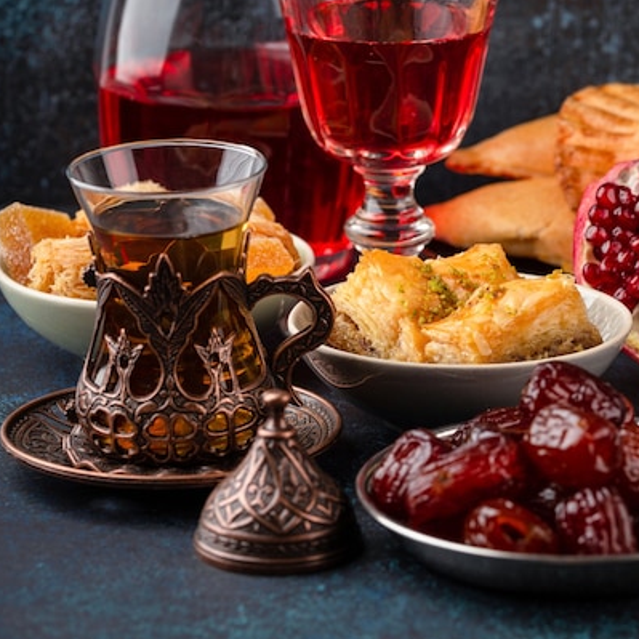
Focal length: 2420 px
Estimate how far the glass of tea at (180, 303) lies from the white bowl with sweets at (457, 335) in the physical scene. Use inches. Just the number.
4
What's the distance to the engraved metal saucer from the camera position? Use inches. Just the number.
31
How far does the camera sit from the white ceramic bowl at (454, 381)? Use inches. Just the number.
32
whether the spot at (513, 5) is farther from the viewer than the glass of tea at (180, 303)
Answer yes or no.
Yes
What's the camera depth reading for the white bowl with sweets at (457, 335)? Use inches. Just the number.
33
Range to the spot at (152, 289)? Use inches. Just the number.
30
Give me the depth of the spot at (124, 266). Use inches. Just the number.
31
